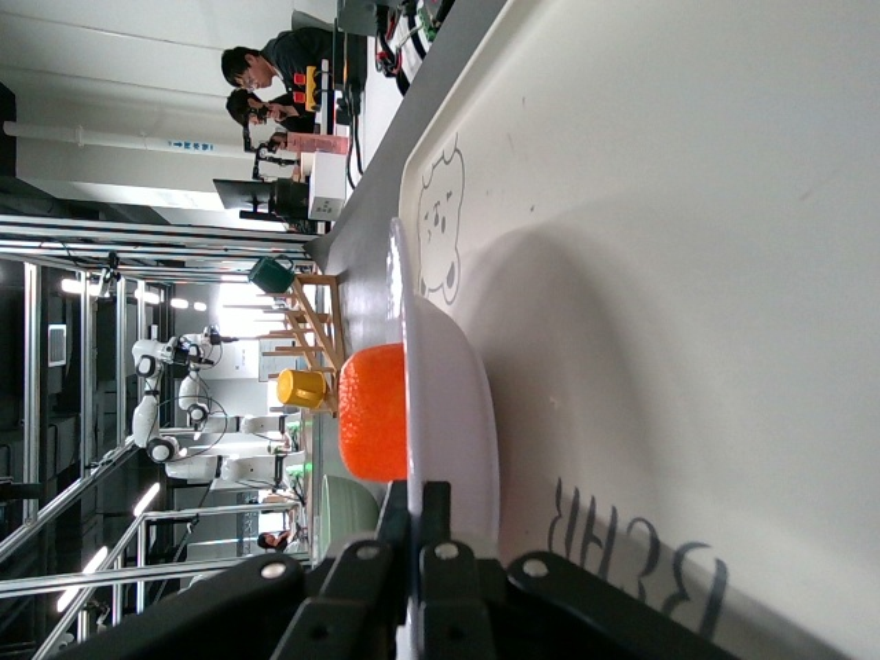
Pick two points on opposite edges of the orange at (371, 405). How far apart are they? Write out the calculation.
Physical size: about 5.5 cm
Edge pixels: (370, 349), (374, 480)
Size in pixels = sqrt((374 - 370)^2 + (480 - 349)^2) = 131 px
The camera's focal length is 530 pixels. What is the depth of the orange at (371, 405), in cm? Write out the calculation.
Depth = focal length * physical size / size in pixels = 530 * 5.5 / 131 = 22.3 cm
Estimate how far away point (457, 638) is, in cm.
8.6
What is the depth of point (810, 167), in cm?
9.7
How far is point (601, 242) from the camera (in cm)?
16.1
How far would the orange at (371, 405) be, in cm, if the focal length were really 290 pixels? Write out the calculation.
Depth = focal length * physical size / size in pixels = 290 * 5.5 / 131 = 12.2 cm
